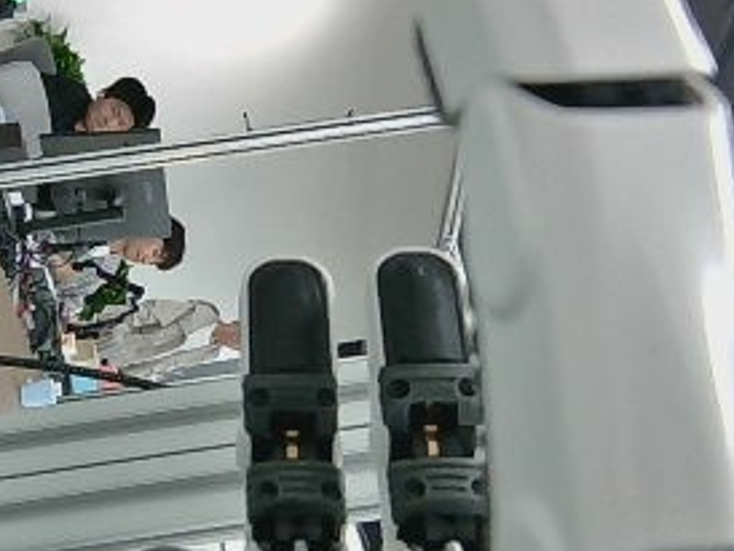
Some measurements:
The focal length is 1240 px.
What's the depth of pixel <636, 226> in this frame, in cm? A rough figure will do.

The camera is 9 cm from pixel <636, 226>.

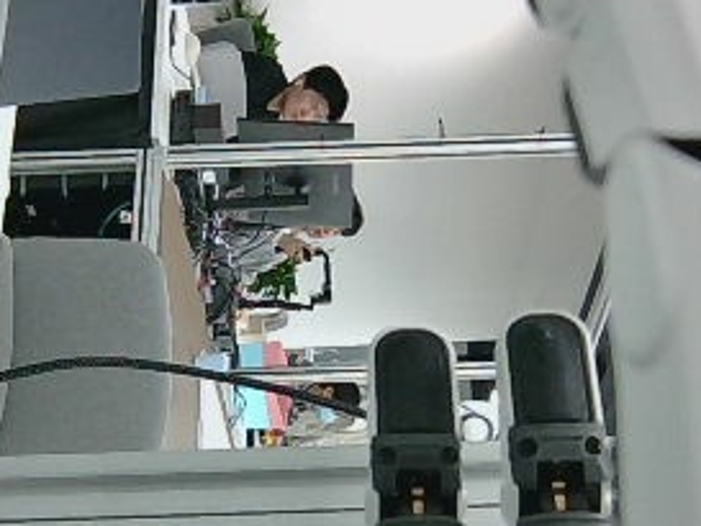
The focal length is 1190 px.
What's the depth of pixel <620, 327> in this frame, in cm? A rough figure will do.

The camera is 11 cm from pixel <620, 327>.

